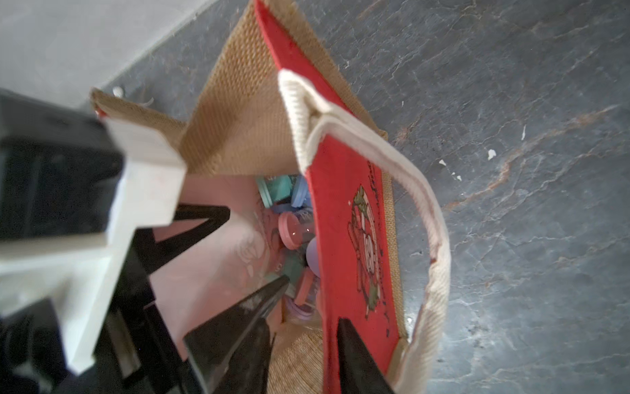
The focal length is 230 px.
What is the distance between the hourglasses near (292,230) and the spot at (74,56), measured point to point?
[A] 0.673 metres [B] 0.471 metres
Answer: A
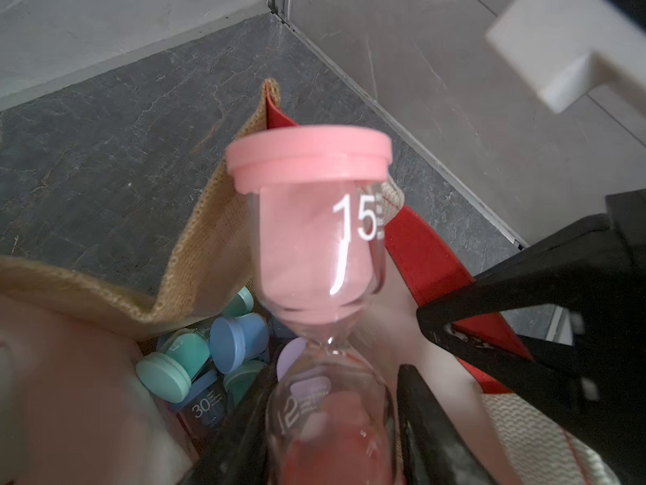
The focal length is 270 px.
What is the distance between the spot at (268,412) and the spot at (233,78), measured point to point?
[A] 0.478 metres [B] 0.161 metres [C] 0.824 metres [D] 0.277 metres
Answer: A
